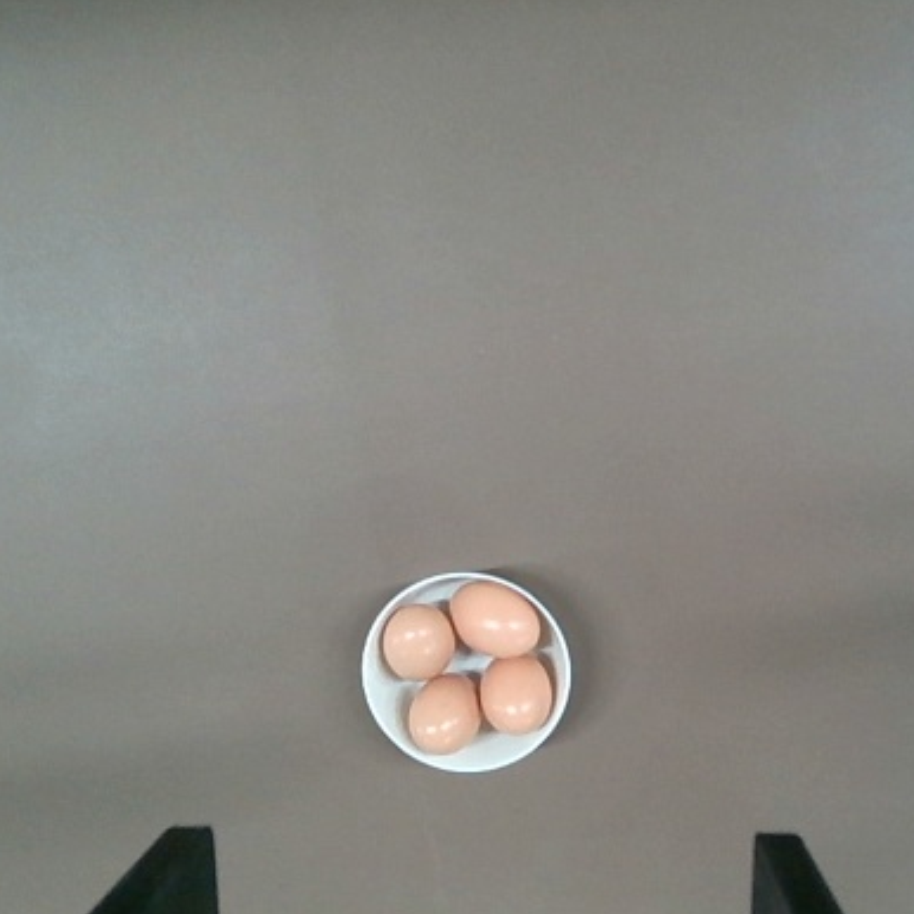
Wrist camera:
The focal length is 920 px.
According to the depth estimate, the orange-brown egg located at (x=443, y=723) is 19.9in from the camera.
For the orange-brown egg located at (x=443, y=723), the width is 1.6in.
